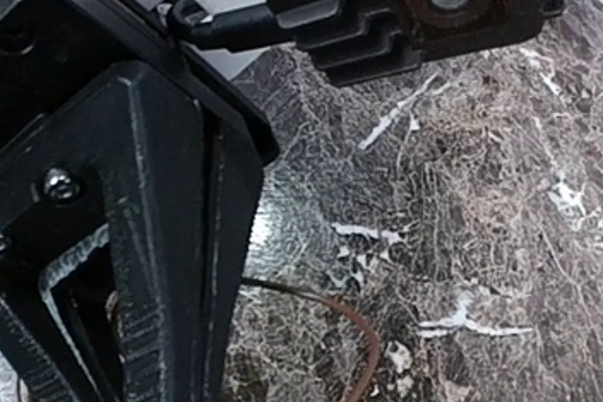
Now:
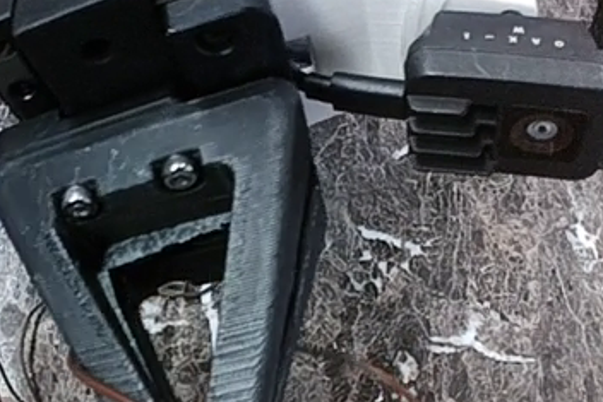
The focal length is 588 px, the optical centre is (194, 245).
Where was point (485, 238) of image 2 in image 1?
[464, 214]
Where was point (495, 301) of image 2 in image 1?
[483, 276]
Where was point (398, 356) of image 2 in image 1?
[388, 347]
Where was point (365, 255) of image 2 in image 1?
[343, 251]
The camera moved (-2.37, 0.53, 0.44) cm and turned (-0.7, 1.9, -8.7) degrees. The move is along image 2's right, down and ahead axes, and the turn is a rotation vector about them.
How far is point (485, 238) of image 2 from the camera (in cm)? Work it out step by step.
Match in image 1: (464, 214)
Lens distortion: too large to triangulate
Depth by eye ≈ 31.7 cm
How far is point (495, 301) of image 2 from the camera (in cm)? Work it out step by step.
Match in image 1: (483, 276)
Lens distortion: too large to triangulate
Depth by eye ≈ 30.3 cm
